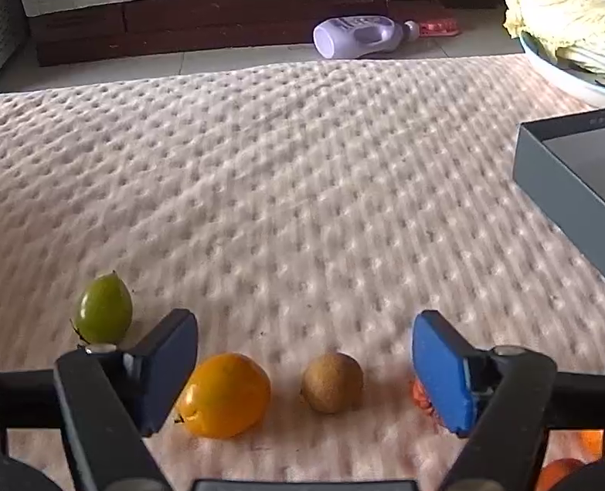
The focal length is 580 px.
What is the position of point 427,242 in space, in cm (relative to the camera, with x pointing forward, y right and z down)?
(32.1, 7.0, -0.1)

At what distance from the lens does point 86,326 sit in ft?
0.837

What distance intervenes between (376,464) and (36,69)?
186.0cm

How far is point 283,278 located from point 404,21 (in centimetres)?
165.0

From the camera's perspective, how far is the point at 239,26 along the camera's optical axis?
1.677m

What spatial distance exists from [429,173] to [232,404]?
218 mm

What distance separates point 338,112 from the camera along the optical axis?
0.436 m

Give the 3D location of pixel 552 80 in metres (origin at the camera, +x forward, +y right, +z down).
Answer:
(0.442, 0.212, -0.136)

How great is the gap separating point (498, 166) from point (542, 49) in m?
0.185

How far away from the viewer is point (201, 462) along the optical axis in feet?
0.721

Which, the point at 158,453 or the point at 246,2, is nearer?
the point at 158,453

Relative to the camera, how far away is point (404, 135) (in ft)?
1.343

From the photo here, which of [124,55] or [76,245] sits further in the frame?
[124,55]

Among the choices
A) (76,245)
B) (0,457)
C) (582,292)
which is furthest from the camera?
(76,245)

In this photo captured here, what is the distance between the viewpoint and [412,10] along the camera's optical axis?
1818mm

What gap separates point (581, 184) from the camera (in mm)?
288

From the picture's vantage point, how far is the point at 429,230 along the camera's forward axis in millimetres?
328

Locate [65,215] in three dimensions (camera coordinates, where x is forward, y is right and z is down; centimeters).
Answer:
(34.4, -15.0, -1.7)

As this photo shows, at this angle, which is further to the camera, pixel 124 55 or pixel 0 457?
pixel 124 55

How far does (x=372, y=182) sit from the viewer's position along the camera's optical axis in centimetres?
36.8

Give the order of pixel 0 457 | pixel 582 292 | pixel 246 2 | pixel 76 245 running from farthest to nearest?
1. pixel 246 2
2. pixel 76 245
3. pixel 582 292
4. pixel 0 457

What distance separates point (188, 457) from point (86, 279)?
126 mm

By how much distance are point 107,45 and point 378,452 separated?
5.760ft
